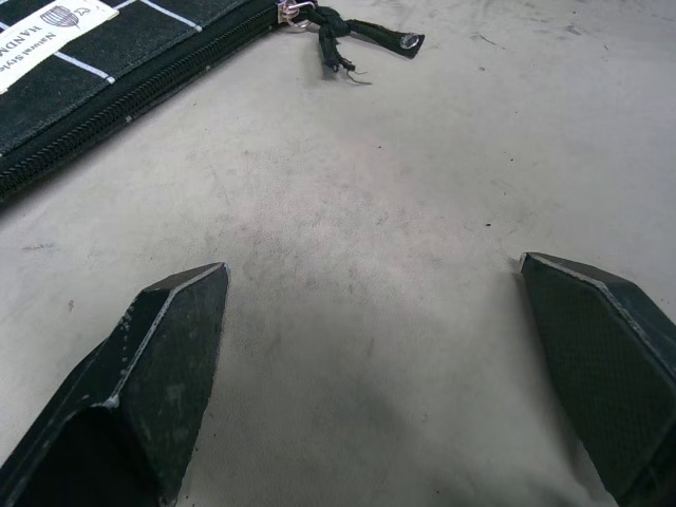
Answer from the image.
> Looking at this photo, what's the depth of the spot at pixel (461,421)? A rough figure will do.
9 cm
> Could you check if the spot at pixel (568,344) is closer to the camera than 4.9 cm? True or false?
false
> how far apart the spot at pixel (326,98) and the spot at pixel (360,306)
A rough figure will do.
8 cm
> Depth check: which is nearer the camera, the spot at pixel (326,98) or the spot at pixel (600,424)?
the spot at pixel (600,424)
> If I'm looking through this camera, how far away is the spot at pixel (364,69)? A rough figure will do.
15 cm
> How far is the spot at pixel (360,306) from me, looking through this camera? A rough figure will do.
10 cm
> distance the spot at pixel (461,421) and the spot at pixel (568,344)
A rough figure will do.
3 cm
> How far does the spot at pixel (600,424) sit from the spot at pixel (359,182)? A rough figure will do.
8 cm
